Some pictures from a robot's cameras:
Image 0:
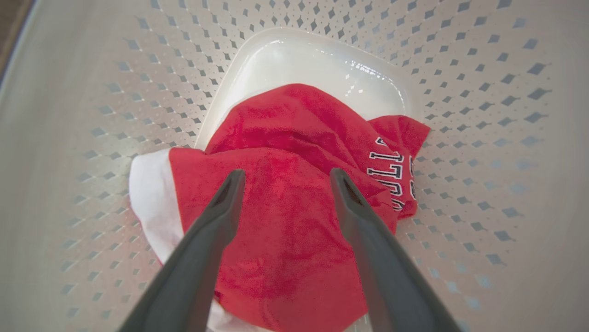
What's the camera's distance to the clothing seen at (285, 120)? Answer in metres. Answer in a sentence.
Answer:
The clothing seen at (285, 120) has a depth from the camera of 0.18 m.
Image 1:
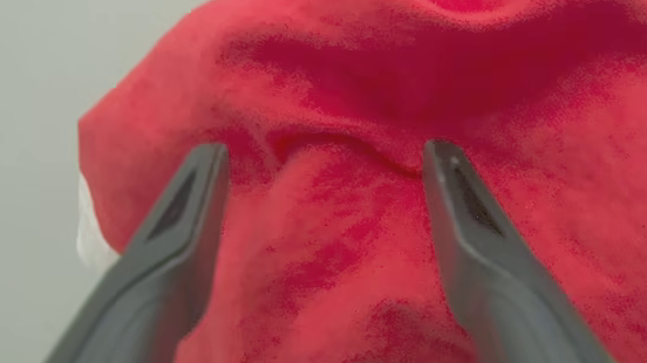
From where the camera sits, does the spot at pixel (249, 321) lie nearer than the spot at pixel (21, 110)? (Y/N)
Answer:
Y
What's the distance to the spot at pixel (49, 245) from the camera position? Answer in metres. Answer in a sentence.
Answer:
The spot at pixel (49, 245) lies at roughly 0.59 m from the camera.
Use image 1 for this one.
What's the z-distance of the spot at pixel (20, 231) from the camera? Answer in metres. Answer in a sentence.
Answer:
The spot at pixel (20, 231) is at a depth of 0.57 m.
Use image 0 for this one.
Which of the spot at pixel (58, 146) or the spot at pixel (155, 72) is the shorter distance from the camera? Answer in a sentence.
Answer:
Of the spot at pixel (58, 146) and the spot at pixel (155, 72), the camera is closer to the spot at pixel (58, 146).
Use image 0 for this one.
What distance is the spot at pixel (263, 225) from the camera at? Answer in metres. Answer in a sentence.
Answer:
From where the picture was taken, the spot at pixel (263, 225) is about 0.16 m away.
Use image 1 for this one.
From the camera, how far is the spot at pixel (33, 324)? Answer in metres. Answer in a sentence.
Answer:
The spot at pixel (33, 324) appears at a camera distance of 0.61 m.
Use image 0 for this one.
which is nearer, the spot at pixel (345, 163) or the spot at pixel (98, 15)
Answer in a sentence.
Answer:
Comparing the spot at pixel (345, 163) and the spot at pixel (98, 15), the smaller distance from the camera belongs to the spot at pixel (98, 15).
